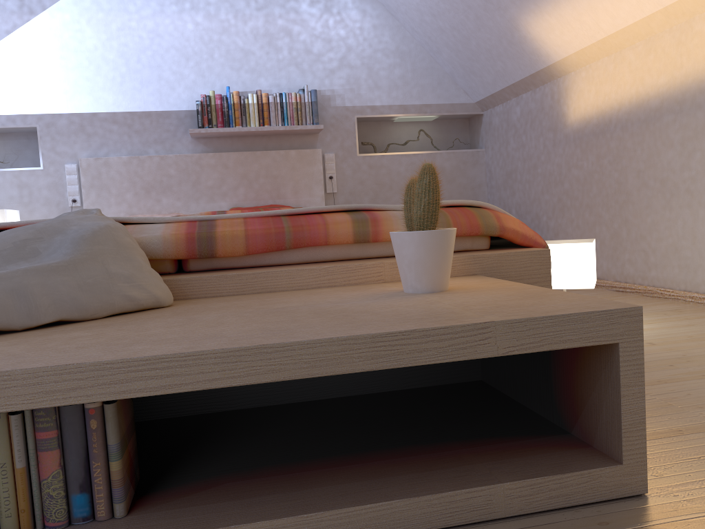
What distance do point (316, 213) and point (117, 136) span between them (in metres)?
3.00

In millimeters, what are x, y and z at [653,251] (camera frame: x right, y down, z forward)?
(1465, -62, 2970)

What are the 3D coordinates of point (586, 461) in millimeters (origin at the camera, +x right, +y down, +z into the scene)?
(378, 318, 987)

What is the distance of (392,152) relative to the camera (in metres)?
4.93

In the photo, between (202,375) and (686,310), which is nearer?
(202,375)

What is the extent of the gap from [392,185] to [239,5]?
169cm

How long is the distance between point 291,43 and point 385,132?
1.01 meters

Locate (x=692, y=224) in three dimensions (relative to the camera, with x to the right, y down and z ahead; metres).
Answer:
(1.51, -0.18, 2.71)

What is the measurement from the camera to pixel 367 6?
452 cm

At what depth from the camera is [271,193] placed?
14.3 ft

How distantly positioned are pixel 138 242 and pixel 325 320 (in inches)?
27.3

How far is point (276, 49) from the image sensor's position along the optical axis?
4.41m

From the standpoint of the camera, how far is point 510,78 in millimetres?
4069

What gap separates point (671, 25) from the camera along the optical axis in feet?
8.97

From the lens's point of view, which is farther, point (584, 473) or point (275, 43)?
point (275, 43)

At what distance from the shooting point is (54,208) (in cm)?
417

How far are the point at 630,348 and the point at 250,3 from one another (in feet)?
13.5

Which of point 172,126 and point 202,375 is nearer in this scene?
point 202,375

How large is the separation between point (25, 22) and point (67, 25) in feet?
0.84

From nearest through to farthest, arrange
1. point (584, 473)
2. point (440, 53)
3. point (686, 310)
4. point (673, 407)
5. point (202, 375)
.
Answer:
point (202, 375) < point (584, 473) < point (673, 407) < point (686, 310) < point (440, 53)

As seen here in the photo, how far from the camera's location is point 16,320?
1.08m

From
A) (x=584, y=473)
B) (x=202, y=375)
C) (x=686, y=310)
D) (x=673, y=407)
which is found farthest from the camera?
(x=686, y=310)

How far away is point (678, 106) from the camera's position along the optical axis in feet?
8.98
